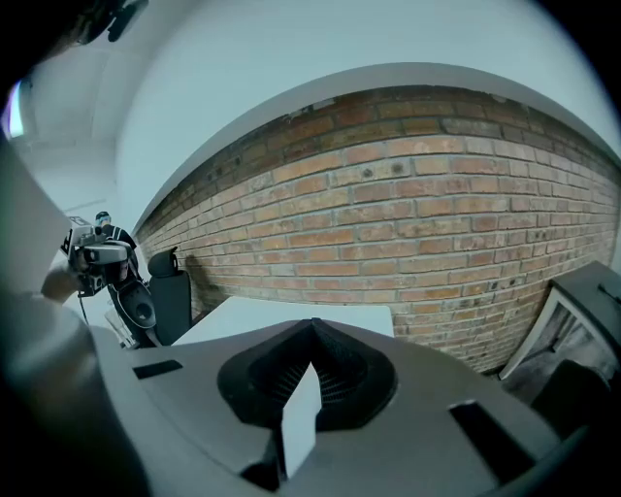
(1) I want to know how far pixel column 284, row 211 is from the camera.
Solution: It's about 50.0cm away.
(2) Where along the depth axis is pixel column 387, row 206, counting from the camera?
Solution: 38.9cm or so.
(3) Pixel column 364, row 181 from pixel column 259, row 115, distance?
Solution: About 35.7cm apart.
